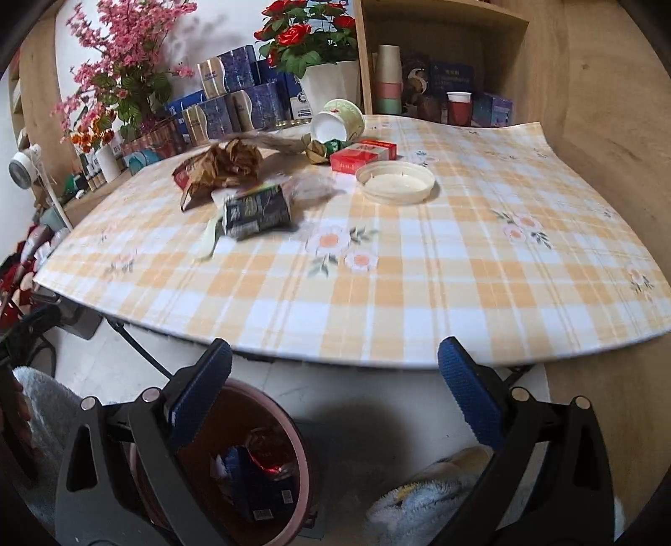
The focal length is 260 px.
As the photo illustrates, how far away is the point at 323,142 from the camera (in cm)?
40.8

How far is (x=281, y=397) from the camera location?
1.947 ft

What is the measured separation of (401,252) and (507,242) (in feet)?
0.348

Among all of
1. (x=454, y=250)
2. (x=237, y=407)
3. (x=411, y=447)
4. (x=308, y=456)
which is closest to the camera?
(x=454, y=250)

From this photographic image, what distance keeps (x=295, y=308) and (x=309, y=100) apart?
0.610m

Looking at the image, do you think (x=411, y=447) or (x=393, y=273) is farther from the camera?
(x=411, y=447)

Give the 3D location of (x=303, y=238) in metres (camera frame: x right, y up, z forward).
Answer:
(-0.029, 0.028, 0.231)

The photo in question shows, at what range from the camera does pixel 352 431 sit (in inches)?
20.34

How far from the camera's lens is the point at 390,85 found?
0.505 m

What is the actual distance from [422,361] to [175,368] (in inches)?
32.13

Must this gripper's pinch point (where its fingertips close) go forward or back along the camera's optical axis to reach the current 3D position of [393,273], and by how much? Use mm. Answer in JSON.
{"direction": "forward", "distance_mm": 58}

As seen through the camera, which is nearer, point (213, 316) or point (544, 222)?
point (213, 316)

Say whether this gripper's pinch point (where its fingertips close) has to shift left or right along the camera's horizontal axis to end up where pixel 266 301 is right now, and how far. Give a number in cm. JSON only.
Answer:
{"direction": "left", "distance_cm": 5.1}

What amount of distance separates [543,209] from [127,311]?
469mm

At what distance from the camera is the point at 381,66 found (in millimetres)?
474

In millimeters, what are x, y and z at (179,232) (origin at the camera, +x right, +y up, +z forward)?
(-192, 45, 273)

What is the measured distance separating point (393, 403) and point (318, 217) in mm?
508

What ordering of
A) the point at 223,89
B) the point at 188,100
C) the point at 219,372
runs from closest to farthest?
the point at 219,372
the point at 223,89
the point at 188,100

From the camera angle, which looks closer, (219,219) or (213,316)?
(213,316)

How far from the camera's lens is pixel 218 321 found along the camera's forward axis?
17.1 centimetres

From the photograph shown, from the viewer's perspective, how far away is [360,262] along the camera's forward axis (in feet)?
0.656

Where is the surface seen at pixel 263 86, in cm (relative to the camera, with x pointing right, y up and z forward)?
(-24.3, 60.8, 68.0)

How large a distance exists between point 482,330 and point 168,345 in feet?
3.013

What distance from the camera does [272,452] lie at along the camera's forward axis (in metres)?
0.337

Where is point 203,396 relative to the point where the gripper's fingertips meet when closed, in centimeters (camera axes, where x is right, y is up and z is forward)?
(-4.8, -0.8, -5.5)

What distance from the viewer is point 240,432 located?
0.364 m

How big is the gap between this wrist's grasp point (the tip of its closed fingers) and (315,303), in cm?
5.0
